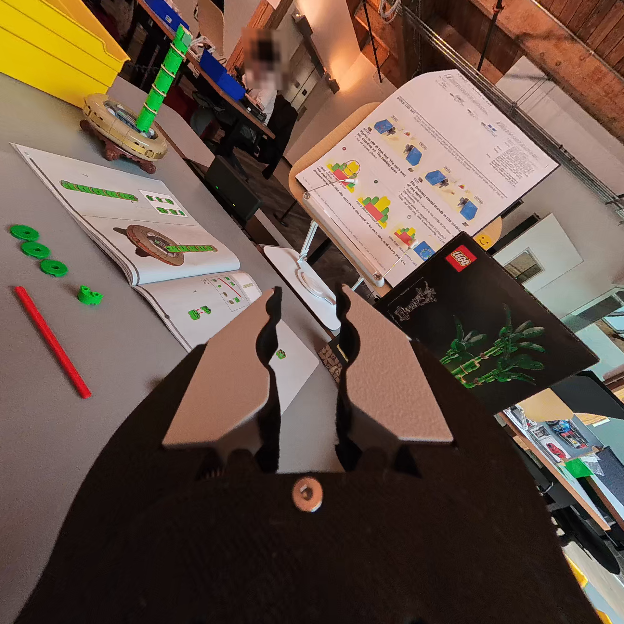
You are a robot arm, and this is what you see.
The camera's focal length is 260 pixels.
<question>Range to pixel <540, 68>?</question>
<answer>Close to 337 cm.</answer>
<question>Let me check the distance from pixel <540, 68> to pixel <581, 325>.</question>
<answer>The distance is about 335 cm.</answer>
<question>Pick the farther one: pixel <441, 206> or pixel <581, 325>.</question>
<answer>Pixel <581, 325> sits farther back.</answer>
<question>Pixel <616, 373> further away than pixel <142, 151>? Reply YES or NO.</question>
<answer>YES.</answer>
